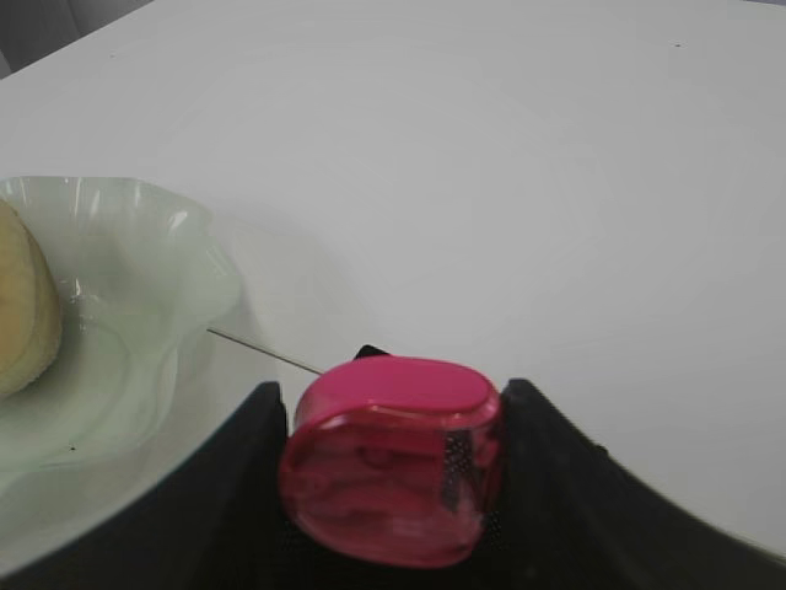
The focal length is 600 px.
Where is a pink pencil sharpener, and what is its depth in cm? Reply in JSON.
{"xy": [392, 466], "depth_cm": 10.1}
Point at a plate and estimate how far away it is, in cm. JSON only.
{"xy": [136, 368], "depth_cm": 31.6}
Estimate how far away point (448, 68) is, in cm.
54.9
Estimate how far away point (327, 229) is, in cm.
39.5
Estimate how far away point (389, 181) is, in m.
0.43
